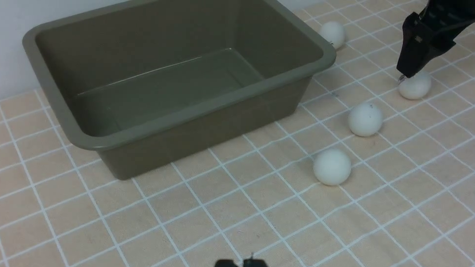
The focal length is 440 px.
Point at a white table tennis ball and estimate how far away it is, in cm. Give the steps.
Location: (332, 162)
Edges: (313, 167), (351, 167)
Apparent span = 351 − 313 = 38 px
Actual span ≈ 4.0 cm
Depth = focal length × actual span / apparent span = 440 × 4.0 / 38 = 46.3 cm
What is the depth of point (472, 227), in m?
0.467
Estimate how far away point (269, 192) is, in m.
0.490
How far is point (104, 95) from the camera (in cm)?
58.6
